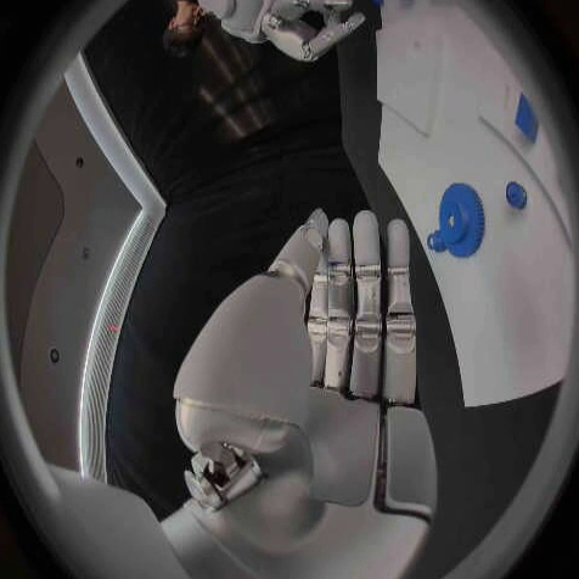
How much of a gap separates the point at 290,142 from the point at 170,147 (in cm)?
92.8

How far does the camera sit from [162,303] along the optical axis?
0.891 meters

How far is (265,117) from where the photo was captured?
86.0 cm

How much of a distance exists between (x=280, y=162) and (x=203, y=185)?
27.72 inches

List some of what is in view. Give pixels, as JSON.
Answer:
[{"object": "gear", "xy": [460, 219]}]

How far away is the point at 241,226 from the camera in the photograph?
0.916 meters

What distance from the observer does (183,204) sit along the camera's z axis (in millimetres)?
1229

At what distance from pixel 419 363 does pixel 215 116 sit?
1.392m

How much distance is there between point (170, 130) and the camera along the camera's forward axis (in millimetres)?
788

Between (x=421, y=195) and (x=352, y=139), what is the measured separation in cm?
40.3

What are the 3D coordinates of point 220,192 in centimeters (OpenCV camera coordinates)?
(-52.4, -58.8, 111.0)

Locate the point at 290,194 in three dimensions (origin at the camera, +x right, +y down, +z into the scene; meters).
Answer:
(0.002, -0.452, 0.910)

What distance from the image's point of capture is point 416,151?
0.154 meters

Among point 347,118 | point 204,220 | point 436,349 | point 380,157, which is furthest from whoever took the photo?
point 204,220

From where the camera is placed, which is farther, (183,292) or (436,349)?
(183,292)

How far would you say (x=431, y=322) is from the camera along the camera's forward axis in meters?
0.198

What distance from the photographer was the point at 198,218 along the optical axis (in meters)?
1.076
